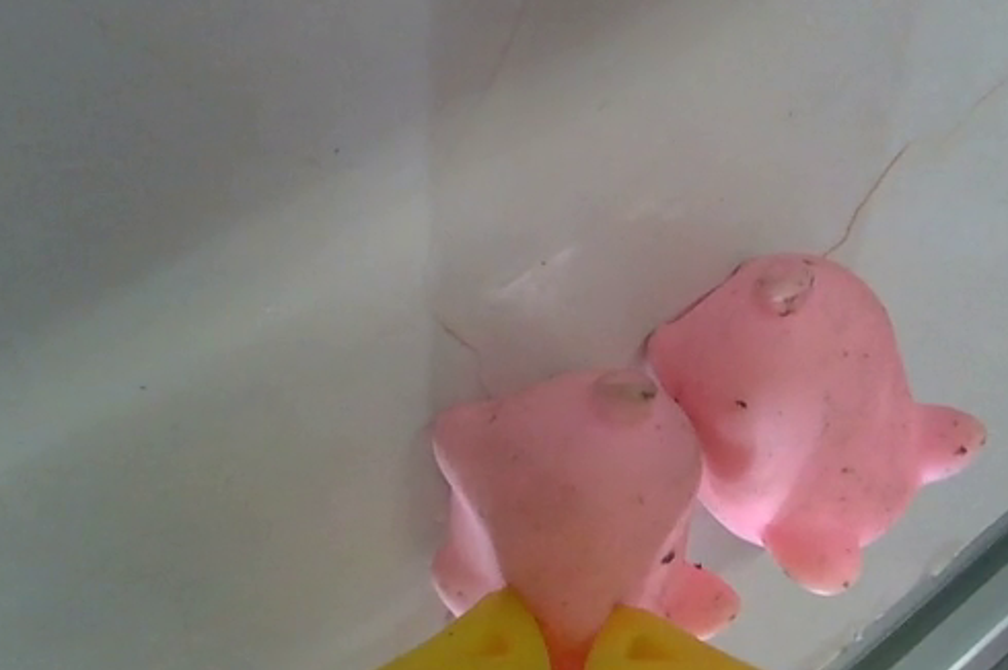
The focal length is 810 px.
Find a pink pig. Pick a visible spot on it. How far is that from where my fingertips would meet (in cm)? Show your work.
Where the fingertips would meet: at (574, 653), depth ~ 9.4 cm
Pink pig: at (780, 364), depth ~ 9.5 cm
Ahead = object depth - fingertip depth = 9.5 - 9.4 = 0.1 cm
Right of the fingertips ~ 2.4 cm
Down from the fingertips ~ -3.3 cm
Total distance = sqrt(ahead**2 + right**2 + down**2) = sqrt(0.1**2 + 2.4**2 + (-3.3)**2) = 4.1 cm
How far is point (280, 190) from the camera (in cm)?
8.2
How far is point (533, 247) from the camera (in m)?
0.097
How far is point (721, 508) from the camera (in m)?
0.107
